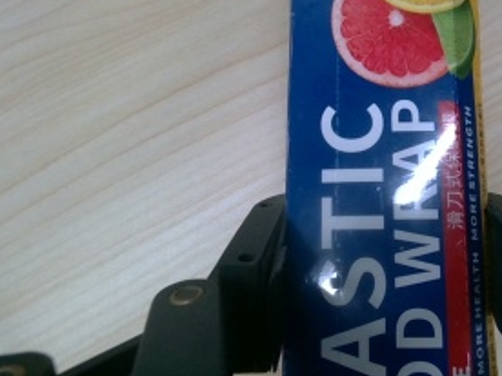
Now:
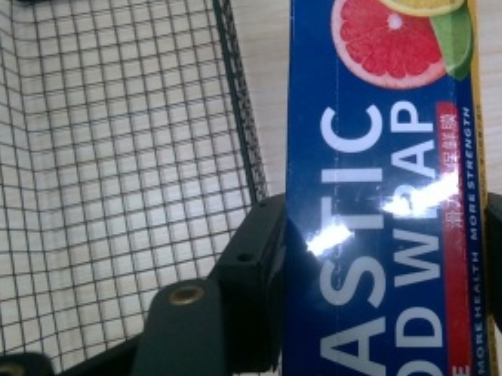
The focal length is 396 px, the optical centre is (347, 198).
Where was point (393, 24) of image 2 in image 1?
moved
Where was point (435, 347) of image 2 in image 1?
moved
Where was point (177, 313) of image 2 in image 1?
on the gripper
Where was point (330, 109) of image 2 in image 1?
moved
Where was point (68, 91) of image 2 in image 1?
out of view
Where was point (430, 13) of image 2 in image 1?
moved
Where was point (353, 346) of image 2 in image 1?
moved
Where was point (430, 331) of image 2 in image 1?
moved
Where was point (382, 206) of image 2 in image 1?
moved
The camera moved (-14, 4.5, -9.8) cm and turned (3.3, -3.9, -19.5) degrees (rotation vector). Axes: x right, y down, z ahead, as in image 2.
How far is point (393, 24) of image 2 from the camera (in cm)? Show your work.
Match in image 1: it moved, so can't triangulate
Estimated depth ≈ 9.9 cm
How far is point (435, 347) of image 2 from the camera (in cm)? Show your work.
Match in image 1: it moved, so can't triangulate
Estimated depth ≈ 8.3 cm
